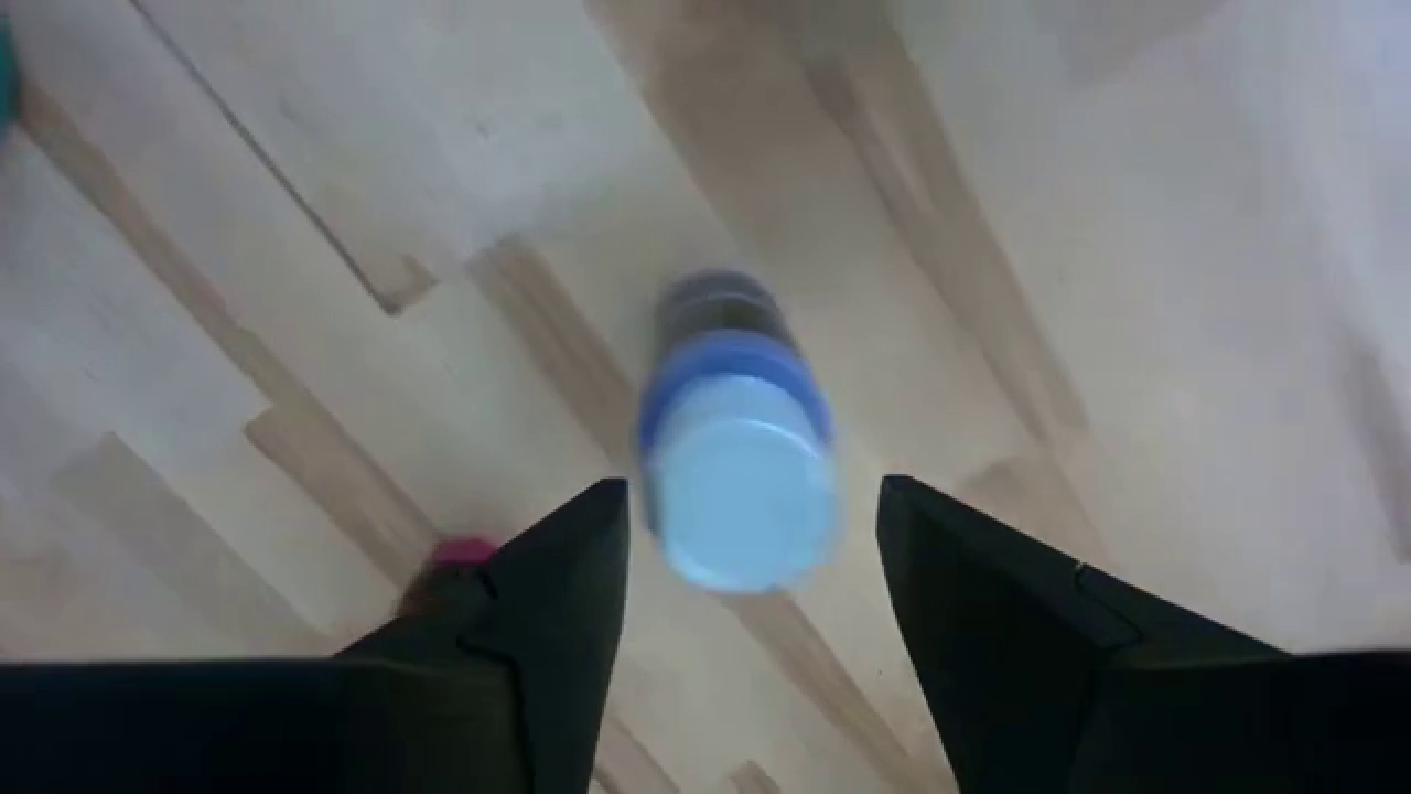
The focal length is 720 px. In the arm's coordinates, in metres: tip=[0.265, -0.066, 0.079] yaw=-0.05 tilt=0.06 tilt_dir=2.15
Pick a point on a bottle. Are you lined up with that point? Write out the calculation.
Bottle: pixel (733, 422)
Spot straight below the gripper: (770, 516)
Gap right in the picture ≈ -0.007 m
Gap up in the picture ≈ 0.017 m
Picture right, in the arm's axes = (cos(yaw), sin(yaw)) = (cos(-0.05), sin(-0.05)) = (0.999, -0.050)
Picture up, in the arm's axes = (-sin(yaw), cos(yaw)) = (0.050, 0.999)
Move = gap right × picture right + gap up × picture up = -0.007 × (0.999, -0.050) + 0.017 × (0.050, 0.999) = (-0.006, 0.017) m
New position = tip + move = (0.265, -0.066) + (-0.006, 0.017) = (0.259, -0.049) m
Distance to move = √((-0.006)² + 0.017²) = 0.018 m
Lined up (within 0.02 m)? 0.018 < 0.02, so yes
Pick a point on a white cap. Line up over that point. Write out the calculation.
White cap: pixel (741, 488)
Spot straight below the gripper: (770, 516)
Gap right in the picture ≈ -0.005 m
Gap up in the picture ≈ 0.007 m
Picture right, in the arm's axes = (cos(yaw), sin(yaw)) = (cos(-0.05), sin(-0.05)) = (0.999, -0.050)
Picture up, in the arm's axes = (-sin(yaw), cos(yaw)) = (0.050, 0.999)
Move = gap right × picture right + gap up × picture up = -0.005 × (0.999, -0.050) + 0.007 × (0.050, 0.999) = (-0.005, 0.007) m
New position = tip + move = (0.265, -0.066) + (-0.005, 0.007) = (0.260, -0.059) m
Distance to move = √((-0.005)² + 0.007²) = 0.009 m
Lined up to begin with (within 0.02 m)? 0.009 < 0.02, so yes
